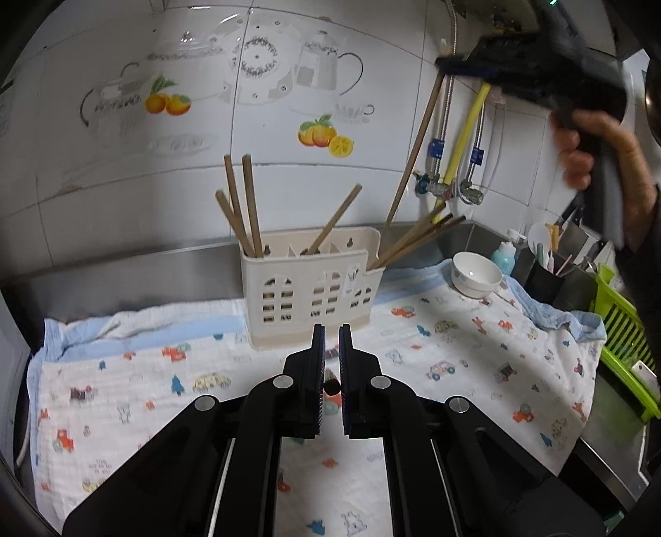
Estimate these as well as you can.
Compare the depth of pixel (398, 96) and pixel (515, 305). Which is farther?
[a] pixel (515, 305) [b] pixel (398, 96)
a
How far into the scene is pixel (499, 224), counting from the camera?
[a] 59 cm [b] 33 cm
a
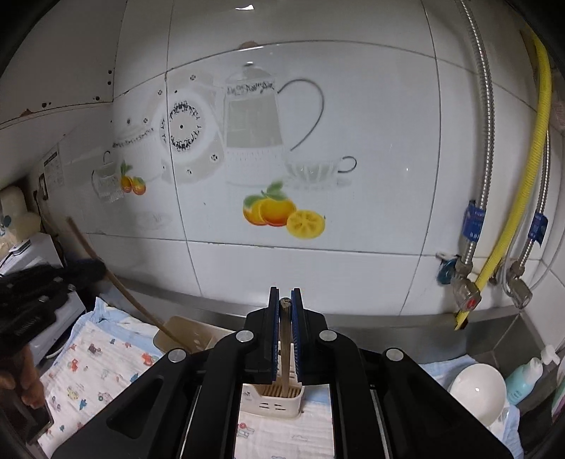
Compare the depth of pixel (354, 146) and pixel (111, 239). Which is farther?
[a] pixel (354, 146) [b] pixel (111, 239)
b
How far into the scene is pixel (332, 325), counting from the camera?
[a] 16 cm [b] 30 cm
b
